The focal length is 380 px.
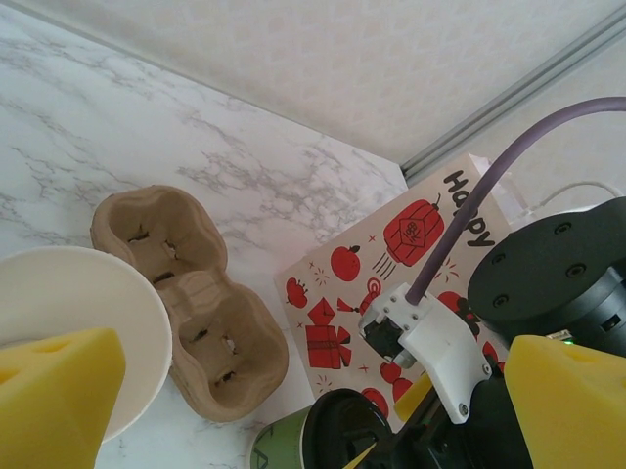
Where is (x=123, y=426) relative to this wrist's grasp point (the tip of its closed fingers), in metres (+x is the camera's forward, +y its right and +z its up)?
(0.065, -0.080, -0.052)

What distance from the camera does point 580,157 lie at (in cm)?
69.4

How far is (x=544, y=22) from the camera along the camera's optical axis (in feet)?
2.08

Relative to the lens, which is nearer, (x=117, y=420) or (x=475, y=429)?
(x=117, y=420)

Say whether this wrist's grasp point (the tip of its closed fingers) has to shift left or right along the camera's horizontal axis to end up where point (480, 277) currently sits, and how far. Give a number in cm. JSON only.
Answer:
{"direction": "right", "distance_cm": 7.0}

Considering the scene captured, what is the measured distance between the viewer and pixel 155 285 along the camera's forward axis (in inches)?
13.24

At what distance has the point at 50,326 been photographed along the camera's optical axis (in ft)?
0.54

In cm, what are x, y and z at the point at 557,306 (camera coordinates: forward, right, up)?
(12.1, 7.8, -2.3)

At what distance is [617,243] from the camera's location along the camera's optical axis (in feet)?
0.40

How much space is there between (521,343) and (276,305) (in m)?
0.38

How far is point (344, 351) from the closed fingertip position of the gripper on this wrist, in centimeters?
31.9

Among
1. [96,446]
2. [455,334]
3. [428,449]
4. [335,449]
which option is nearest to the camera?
[96,446]

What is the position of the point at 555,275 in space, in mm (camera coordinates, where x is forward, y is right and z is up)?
(131, 84, -15)

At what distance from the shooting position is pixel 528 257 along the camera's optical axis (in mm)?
147

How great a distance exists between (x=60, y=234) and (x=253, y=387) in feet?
0.70

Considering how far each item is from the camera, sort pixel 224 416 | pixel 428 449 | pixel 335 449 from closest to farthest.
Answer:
pixel 428 449 < pixel 335 449 < pixel 224 416

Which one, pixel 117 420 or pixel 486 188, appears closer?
pixel 117 420

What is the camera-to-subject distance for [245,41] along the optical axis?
1.761 feet

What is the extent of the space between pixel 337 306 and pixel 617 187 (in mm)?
578

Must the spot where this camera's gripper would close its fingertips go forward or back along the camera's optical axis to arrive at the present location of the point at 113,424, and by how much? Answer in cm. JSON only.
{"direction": "forward", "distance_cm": 6.4}

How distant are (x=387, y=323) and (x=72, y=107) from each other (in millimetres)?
390

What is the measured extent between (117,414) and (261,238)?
1.096 ft

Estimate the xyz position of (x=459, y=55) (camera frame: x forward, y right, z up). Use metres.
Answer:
(0.655, 0.254, 0.307)

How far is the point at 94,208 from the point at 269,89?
36.7 cm

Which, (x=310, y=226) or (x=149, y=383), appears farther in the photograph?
(x=310, y=226)

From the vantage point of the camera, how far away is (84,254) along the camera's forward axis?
180 mm

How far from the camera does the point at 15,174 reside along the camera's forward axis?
32.8 centimetres
